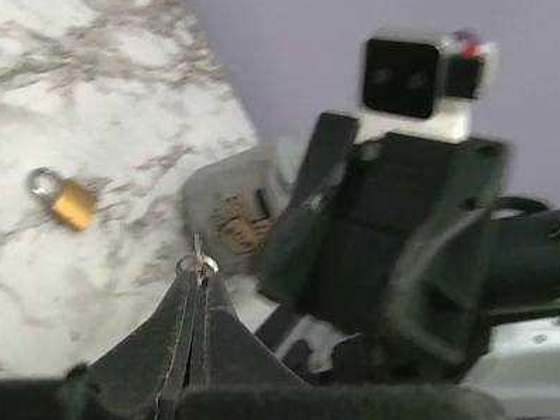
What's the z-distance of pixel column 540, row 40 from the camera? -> 635 mm
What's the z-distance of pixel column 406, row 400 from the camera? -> 35 mm
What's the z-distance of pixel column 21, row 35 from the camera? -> 473 mm
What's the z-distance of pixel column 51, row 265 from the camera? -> 409 mm
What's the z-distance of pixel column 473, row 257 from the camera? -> 240 mm
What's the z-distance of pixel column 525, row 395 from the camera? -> 437 mm
